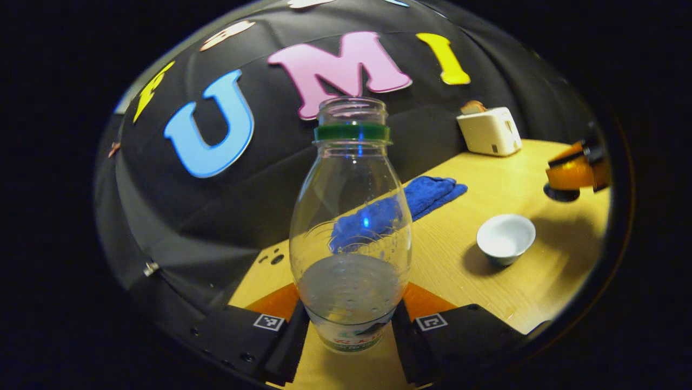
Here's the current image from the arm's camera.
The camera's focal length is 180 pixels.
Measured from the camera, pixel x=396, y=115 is forty-one centimetres away.
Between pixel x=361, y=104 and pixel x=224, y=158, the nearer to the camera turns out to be pixel x=361, y=104.
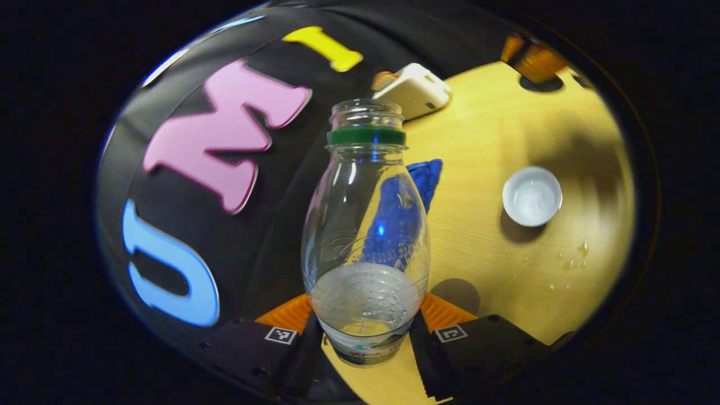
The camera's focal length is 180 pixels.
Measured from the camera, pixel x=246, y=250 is twenty-nine centimetres away.
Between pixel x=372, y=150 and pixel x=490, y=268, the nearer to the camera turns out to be pixel x=372, y=150.
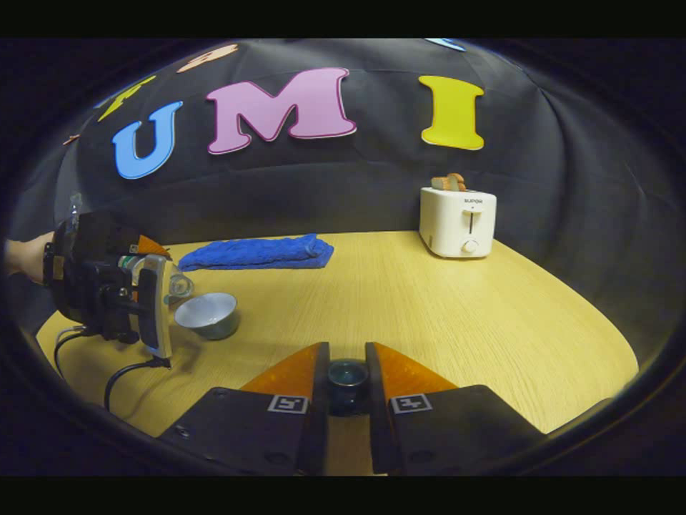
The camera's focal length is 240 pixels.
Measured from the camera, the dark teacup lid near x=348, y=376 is eleven centimetres away.
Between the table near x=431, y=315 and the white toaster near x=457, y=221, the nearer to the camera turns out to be the table.
